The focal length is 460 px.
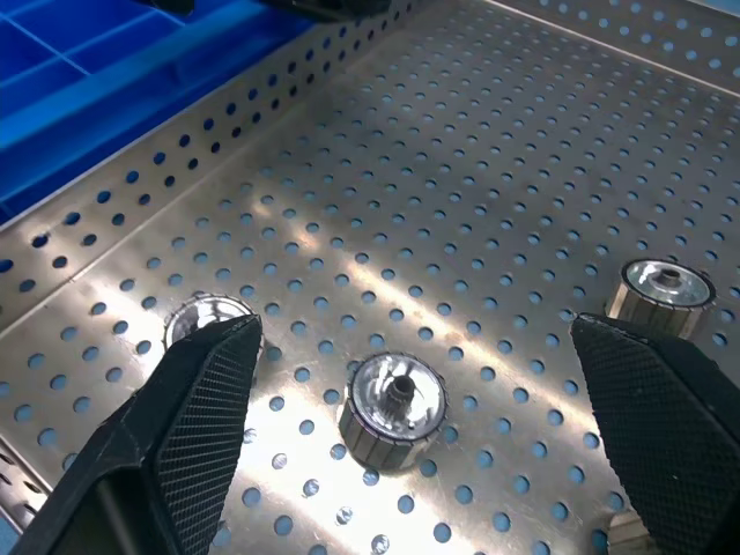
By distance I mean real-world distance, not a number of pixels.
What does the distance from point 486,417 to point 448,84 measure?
24.4 centimetres

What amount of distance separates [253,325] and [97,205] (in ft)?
0.52

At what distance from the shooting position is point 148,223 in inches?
9.63

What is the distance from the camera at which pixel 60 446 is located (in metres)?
0.18

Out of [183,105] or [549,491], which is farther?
[183,105]

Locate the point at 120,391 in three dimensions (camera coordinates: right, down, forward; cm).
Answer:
(-10.5, 4.9, 19.5)

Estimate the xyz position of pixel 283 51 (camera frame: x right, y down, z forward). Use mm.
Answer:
(-47, -133, 267)

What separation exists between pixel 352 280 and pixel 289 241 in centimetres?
4.1

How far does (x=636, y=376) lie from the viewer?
0.08m

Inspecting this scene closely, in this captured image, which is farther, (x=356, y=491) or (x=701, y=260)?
(x=701, y=260)

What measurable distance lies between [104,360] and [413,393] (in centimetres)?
13.7

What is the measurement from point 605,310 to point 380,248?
12.1 cm

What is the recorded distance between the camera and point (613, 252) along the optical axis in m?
0.26

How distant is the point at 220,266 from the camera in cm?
23.4

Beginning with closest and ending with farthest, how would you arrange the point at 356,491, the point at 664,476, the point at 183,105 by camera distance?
the point at 664,476, the point at 356,491, the point at 183,105

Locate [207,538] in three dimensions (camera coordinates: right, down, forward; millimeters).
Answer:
(-25, 42, 72)

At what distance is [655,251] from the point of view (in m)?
0.26

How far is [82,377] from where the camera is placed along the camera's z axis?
0.646ft

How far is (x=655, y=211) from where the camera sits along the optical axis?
0.28m

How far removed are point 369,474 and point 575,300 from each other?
0.458ft

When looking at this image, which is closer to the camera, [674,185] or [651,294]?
[651,294]

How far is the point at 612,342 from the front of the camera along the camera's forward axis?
0.287 ft

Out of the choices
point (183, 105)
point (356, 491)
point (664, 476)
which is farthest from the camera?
point (183, 105)
